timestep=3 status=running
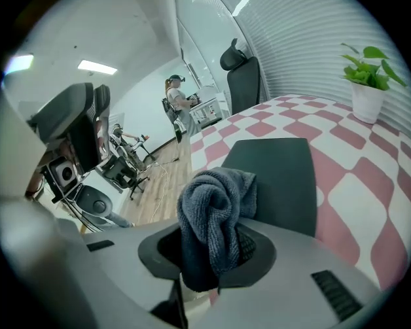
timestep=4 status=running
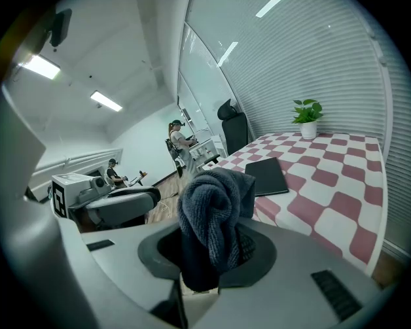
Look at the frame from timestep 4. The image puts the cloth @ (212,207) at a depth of 70 mm.
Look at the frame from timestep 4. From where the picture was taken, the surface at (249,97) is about 750 mm away.
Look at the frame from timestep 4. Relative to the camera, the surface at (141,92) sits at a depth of 2668 mm.
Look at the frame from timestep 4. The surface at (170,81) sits 2284 mm from the camera.
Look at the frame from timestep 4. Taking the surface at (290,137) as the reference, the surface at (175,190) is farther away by 2090 mm.
